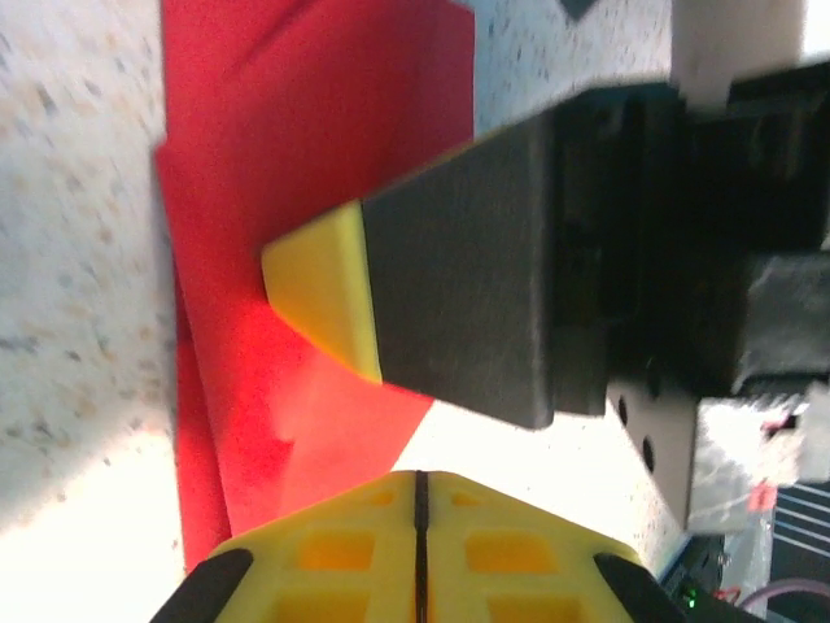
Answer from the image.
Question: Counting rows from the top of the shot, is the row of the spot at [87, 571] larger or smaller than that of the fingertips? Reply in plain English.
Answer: The row number is larger for the spot at [87, 571].

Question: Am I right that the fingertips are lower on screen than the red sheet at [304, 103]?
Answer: Yes.

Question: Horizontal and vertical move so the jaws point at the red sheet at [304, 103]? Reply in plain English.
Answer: Needs 1.2 in to the left and 2.4 in up to point at the red sheet.

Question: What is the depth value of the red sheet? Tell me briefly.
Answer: The depth is 4.9 in.

